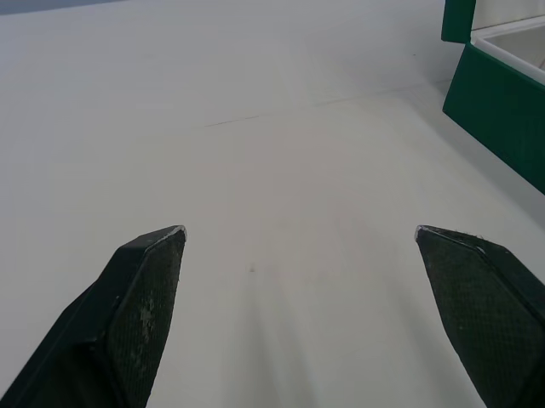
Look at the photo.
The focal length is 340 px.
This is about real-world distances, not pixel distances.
Query: How far is it from point (x=147, y=305) over to point (x=544, y=29)?
Result: roughly 32.9 centimetres
Query: How far is it from point (x=350, y=240) over to point (x=478, y=45)?
Result: roughly 17.8 centimetres
Query: How far is it from point (x=389, y=82) over to point (x=473, y=297)?
Result: roughly 28.6 centimetres
Query: Which one is deeper in the image, point (x=293, y=227) or point (x=147, y=305)?
Result: point (x=293, y=227)
Query: Tell me if point (x=389, y=82) is beyond 20 centimetres from the camera. Yes or no?
Result: yes
Query: Camera-to-point (x=478, y=45) range?
Result: roughly 24.0 centimetres
Query: Check whether point (x=473, y=297) lies at a greater depth than point (x=544, y=29). Yes or no?
Result: no
